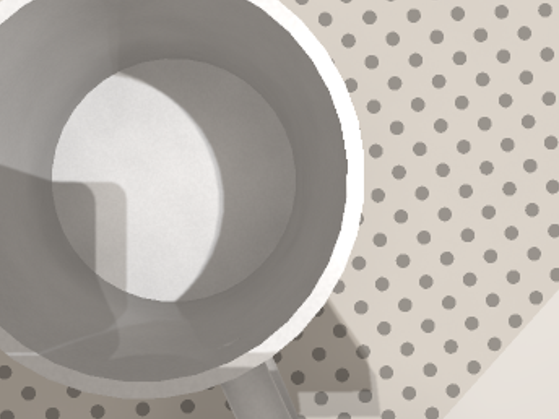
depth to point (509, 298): 22 cm
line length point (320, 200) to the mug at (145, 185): 7 cm
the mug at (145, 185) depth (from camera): 21 cm
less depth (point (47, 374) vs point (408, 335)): Point (47, 374)
